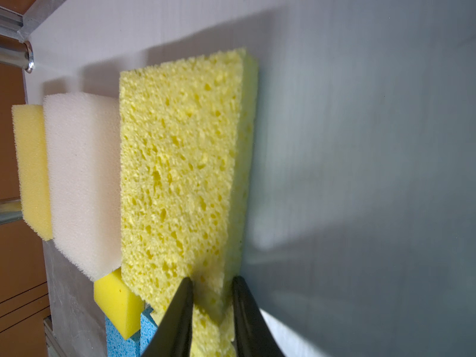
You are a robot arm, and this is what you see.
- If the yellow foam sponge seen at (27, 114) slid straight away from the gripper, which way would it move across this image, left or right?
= left
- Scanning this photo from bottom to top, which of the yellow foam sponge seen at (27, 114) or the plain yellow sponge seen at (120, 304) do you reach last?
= the yellow foam sponge
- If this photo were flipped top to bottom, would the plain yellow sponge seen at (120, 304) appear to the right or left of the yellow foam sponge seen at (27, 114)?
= right
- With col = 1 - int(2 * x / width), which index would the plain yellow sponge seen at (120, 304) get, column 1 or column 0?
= column 1
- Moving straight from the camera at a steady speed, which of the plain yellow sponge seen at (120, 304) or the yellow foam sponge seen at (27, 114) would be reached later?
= the plain yellow sponge
